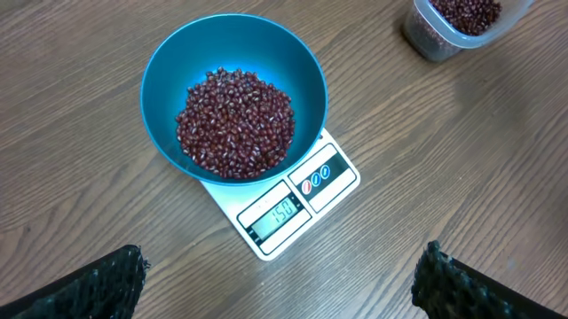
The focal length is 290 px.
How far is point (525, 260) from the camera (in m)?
0.364
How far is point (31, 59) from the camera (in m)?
0.349
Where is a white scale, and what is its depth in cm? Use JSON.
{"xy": [272, 209], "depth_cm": 32.2}
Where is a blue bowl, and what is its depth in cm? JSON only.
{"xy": [232, 41], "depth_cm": 30.3}
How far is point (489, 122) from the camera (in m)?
0.404
